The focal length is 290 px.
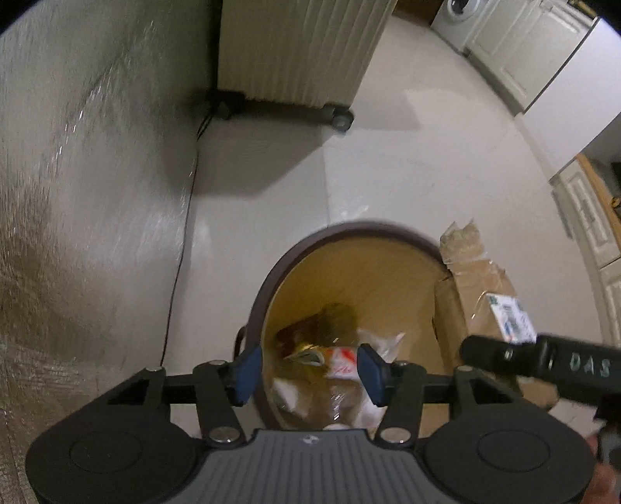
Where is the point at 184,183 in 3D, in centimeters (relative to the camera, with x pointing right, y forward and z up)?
(-22.1, 45.6, 17.5)

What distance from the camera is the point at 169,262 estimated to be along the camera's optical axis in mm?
407

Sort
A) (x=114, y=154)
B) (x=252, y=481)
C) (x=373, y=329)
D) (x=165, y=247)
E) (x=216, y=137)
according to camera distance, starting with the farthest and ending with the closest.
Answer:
(x=216, y=137)
(x=373, y=329)
(x=165, y=247)
(x=114, y=154)
(x=252, y=481)

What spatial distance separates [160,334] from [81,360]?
227 millimetres

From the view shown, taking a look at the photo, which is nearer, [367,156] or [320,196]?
[320,196]

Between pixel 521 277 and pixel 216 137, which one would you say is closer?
pixel 216 137

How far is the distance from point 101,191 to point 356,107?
2.673 feet

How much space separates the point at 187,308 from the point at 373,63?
3.956 ft

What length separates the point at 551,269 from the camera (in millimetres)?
747

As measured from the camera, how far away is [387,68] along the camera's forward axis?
3.180 ft

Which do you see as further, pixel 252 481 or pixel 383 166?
pixel 383 166

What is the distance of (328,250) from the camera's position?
28.2 centimetres

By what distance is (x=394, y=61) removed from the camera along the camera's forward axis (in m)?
1.032

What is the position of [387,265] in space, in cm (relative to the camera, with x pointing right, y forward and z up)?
(8.8, 32.4, 2.0)

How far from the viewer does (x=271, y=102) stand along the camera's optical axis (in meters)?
0.690

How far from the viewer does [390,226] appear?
0.275 metres

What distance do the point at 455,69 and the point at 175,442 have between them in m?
2.019

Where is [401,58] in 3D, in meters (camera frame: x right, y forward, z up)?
(0.462, 1.078, 1.131)

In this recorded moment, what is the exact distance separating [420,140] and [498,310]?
31.39 inches

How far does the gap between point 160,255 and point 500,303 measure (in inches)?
15.71

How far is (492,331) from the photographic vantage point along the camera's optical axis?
16.9 cm

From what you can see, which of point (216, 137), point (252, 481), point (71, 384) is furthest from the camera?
point (216, 137)

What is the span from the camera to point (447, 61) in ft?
4.234
